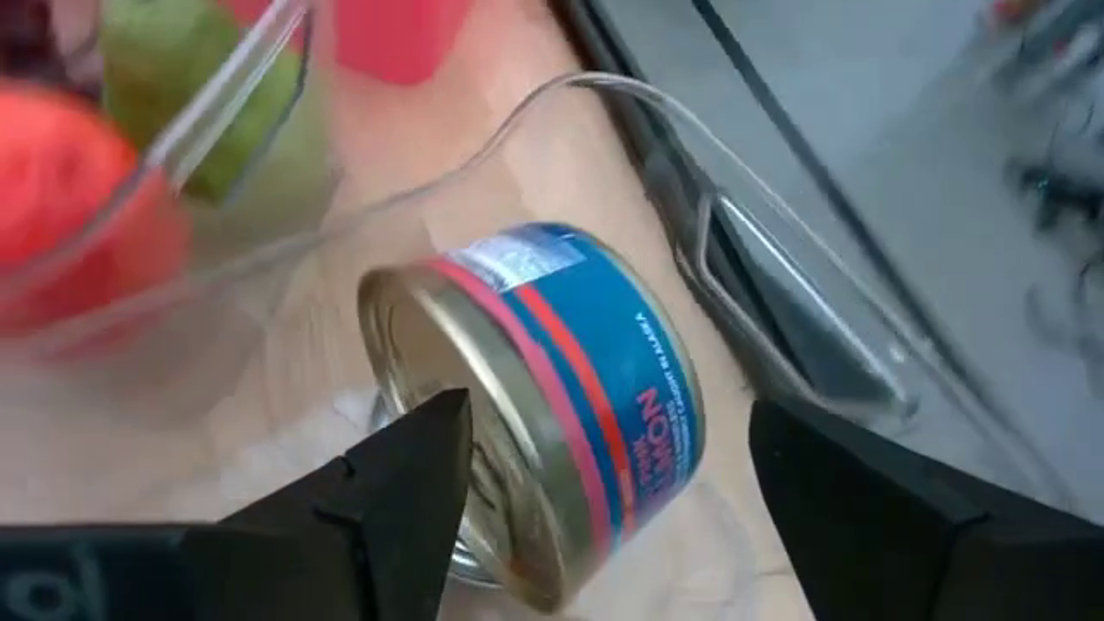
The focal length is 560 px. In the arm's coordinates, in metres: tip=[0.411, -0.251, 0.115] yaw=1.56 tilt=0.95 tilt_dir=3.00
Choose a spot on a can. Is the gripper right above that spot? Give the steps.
Can: at (523, 319)
Spot straight below the gripper: (608, 407)
Offset right in the picture ≈ -0.018 m
Offset up in the picture ≈ 0.010 m
Picture right, in the arm's axes = (cos(yaw), sin(yaw)) = (cos(1.56), sin(1.56)) = (0.011, 1.000)
Picture up, in the arm's axes = (-sin(yaw), cos(yaw)) = (-1.000, 0.011)
Move = offset right × picture right + offset up × picture up = -0.018 × (0.011, 1.000) + 0.010 × (-1.000, 0.011) = (-0.010, -0.018) m
Target = tip + move = (0.411, -0.251) + (-0.010, -0.018) = (0.401, -0.269) m
Length of the move = √((-0.010)² + (-0.018)²) = 0.021 m
Lined up (within 0.02 m)? 0.021 ≥ 0.02, so no
